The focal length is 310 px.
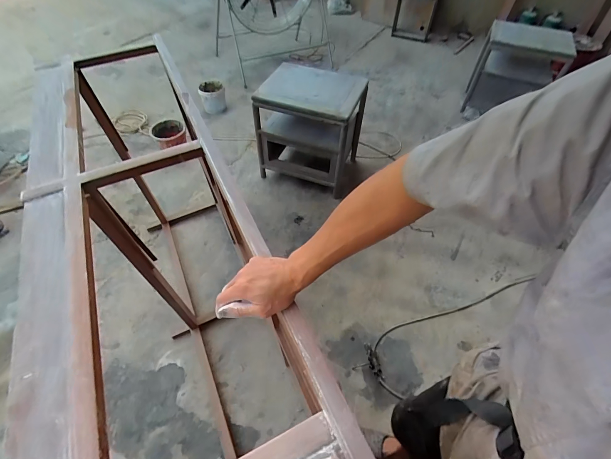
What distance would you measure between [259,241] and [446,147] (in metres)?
0.353

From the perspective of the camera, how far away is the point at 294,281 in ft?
1.514

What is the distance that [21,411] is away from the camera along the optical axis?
42.6 cm

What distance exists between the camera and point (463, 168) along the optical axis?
11.75 inches

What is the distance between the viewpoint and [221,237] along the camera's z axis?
5.352 ft

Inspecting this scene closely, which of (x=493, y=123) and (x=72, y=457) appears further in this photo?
(x=72, y=457)

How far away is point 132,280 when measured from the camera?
1465 millimetres

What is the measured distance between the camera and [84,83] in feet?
3.519

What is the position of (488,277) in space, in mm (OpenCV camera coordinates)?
(872, 227, 1498)

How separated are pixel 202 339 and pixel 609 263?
1328 mm

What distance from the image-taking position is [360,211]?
1.292ft

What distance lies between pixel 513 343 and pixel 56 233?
775mm

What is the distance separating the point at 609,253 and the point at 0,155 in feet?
8.803

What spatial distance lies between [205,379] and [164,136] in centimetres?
144.0

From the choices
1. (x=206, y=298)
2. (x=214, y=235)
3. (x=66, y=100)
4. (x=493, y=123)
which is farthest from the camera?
(x=214, y=235)

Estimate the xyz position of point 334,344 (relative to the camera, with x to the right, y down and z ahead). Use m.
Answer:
(0.122, 0.481, 1.316)

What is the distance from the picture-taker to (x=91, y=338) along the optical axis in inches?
19.26

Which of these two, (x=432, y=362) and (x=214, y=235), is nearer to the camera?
(x=432, y=362)

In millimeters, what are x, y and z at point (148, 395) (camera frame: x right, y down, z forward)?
(-585, 618, 1175)

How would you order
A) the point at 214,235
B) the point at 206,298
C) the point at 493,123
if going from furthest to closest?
the point at 214,235, the point at 206,298, the point at 493,123

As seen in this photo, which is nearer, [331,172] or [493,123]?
[493,123]

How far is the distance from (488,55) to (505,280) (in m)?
1.302

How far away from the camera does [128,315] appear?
1.379m
